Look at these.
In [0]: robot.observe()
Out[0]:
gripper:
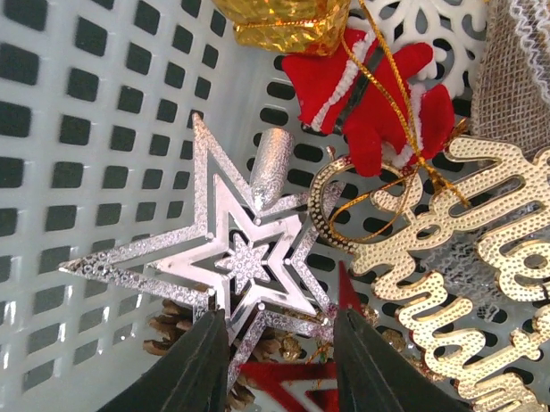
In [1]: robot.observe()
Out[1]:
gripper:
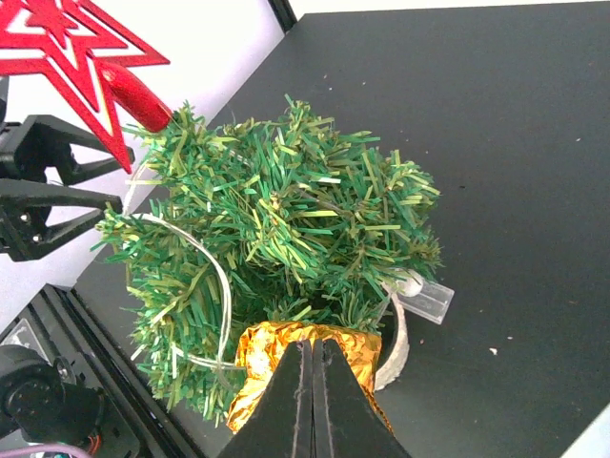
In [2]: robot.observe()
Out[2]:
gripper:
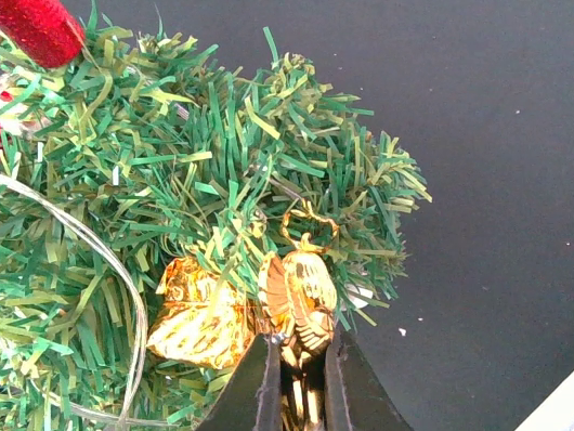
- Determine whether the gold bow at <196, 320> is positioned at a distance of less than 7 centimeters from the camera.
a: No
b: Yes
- a
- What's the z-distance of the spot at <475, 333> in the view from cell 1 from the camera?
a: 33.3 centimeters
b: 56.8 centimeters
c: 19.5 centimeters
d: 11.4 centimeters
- a
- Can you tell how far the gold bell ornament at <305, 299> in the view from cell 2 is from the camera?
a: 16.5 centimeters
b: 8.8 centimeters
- b
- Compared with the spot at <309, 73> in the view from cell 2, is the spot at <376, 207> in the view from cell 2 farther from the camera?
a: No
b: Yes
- b
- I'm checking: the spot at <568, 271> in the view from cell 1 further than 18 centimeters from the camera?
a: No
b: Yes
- b
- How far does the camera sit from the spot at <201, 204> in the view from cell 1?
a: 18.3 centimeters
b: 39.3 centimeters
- a
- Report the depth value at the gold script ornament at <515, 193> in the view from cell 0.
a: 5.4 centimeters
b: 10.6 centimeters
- b
